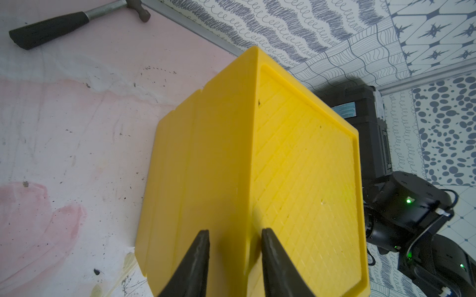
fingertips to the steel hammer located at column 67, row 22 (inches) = 12.4
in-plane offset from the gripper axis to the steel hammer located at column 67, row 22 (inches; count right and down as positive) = -8.5, -4.9
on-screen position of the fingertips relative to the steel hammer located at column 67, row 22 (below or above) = below
